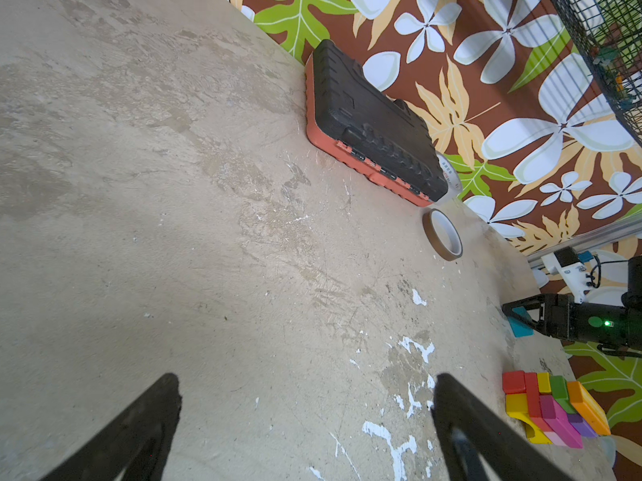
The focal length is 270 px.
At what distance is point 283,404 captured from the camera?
0.683 feet

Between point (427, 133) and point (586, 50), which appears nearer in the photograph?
point (586, 50)

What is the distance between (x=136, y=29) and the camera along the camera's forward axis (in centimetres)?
27.0

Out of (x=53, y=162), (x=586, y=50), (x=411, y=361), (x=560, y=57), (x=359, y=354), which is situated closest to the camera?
(x=53, y=162)

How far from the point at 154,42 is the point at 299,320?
31.2cm

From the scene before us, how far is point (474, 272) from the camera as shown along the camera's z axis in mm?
539

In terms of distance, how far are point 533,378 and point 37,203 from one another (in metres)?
0.57

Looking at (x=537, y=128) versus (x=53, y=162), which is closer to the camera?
(x=53, y=162)

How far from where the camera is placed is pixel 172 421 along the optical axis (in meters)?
0.09

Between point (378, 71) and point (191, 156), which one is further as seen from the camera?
point (378, 71)

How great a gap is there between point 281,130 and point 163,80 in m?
0.14

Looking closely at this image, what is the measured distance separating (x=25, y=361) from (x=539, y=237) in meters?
1.02

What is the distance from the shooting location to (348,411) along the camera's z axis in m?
0.24

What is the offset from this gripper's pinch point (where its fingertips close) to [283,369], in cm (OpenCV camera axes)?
(-2.6, 4.8, 12.5)

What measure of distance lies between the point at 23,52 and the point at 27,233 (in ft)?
0.48

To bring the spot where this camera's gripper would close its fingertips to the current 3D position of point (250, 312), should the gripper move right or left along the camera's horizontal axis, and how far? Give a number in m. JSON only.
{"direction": "left", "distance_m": 0.053}

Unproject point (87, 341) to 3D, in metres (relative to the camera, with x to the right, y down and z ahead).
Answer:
(-0.137, 0.055, 0.151)

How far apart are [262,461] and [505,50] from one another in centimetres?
63.3

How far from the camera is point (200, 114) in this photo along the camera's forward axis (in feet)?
0.91

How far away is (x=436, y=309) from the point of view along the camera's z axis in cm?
39.9

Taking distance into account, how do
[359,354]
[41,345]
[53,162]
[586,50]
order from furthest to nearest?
[586,50], [359,354], [53,162], [41,345]

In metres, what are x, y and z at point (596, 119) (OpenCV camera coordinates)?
(0.527, -0.218, 0.545)

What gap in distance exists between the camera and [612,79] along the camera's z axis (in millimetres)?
362

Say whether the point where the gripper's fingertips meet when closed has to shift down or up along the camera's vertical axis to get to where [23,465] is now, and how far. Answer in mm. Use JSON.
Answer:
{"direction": "down", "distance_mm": 49}

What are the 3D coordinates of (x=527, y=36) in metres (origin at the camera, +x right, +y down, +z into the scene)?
(0.335, -0.311, 0.454)

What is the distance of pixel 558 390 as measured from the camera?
0.37 meters

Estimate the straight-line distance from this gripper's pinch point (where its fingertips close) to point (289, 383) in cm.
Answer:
13.8
